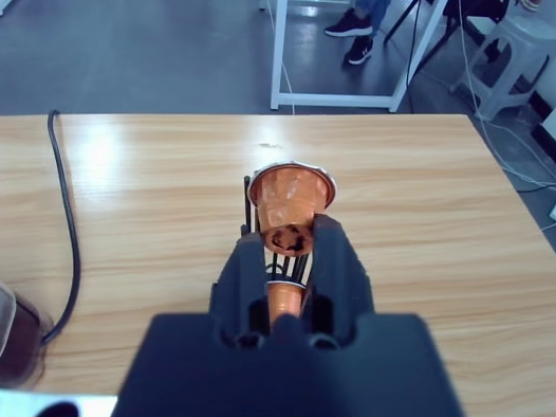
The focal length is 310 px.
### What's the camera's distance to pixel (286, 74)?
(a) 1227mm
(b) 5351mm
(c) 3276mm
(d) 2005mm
(d)

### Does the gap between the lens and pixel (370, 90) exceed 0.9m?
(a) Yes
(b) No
(a)

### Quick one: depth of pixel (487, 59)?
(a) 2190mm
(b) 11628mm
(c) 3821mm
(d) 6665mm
(a)

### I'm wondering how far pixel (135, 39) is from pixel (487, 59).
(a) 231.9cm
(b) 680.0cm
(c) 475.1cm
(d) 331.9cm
(a)

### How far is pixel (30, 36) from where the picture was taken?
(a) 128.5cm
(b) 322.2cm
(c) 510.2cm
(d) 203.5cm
(d)

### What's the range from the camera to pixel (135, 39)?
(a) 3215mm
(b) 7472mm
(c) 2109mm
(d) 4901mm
(c)

